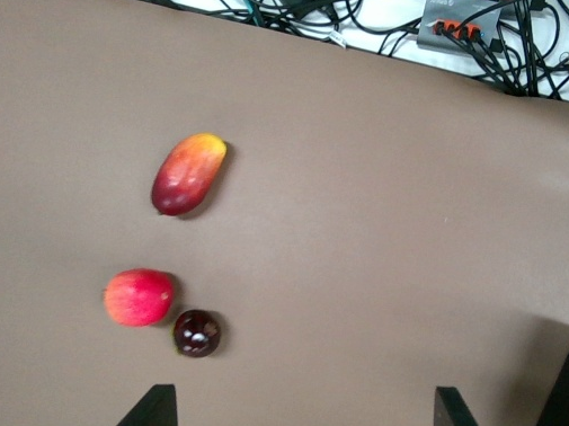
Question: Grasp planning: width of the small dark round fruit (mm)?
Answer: 57 millimeters

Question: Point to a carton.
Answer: not in this picture

